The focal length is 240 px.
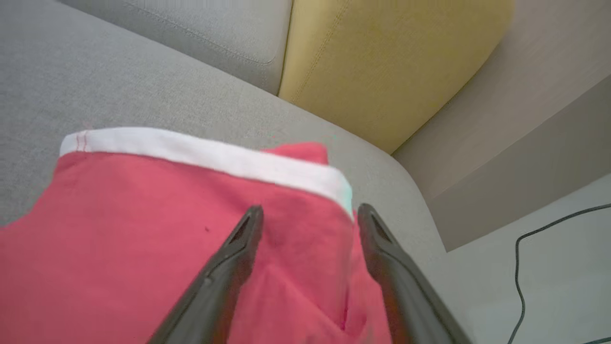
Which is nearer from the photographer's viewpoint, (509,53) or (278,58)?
(509,53)

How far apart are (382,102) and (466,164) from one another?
184 millimetres

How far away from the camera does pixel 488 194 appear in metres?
0.42

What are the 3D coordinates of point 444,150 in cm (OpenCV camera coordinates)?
(26.6, -3.7, 44.8)

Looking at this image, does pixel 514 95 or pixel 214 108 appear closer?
pixel 214 108

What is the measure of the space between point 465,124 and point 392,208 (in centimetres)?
23.6

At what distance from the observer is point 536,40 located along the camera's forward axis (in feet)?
1.18

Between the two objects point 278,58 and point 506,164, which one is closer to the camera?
point 506,164

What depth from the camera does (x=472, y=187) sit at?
1.357 ft

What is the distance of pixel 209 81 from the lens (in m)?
0.31

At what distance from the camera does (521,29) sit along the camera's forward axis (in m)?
0.38

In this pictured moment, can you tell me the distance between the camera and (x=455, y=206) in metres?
0.45

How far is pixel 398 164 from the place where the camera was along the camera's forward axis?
1.494 ft

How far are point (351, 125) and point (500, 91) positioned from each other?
25.7cm

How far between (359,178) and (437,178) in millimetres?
200

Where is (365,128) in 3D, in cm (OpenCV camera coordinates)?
(12.7, -8.8, 49.9)

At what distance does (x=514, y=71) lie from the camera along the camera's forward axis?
37.5 centimetres
